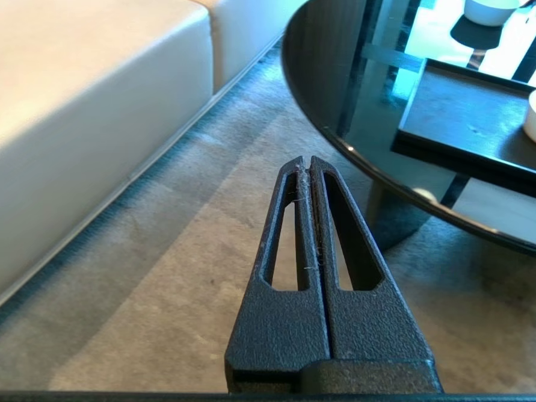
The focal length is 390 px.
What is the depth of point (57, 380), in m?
0.72
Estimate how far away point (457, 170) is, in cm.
54.1
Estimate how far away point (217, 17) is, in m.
0.97
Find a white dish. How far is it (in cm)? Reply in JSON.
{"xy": [491, 3], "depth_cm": 88.4}
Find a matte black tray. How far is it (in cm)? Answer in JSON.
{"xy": [459, 133], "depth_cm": 58.2}
